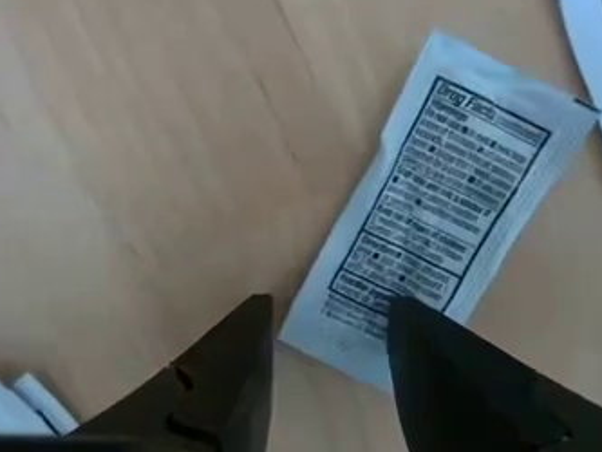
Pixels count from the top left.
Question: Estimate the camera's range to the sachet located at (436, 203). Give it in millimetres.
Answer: The sachet located at (436, 203) sits about 104 millimetres away.

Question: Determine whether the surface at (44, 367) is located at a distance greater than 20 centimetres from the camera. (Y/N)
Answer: N.

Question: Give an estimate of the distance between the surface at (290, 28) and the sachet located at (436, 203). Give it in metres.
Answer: I'd say 0.040 metres.

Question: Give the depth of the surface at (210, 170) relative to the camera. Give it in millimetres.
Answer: The surface at (210, 170) sits about 103 millimetres away.

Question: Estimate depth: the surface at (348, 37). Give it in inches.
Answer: Depth: 4.0 inches.

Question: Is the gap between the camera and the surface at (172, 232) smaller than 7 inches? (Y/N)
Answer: Y.

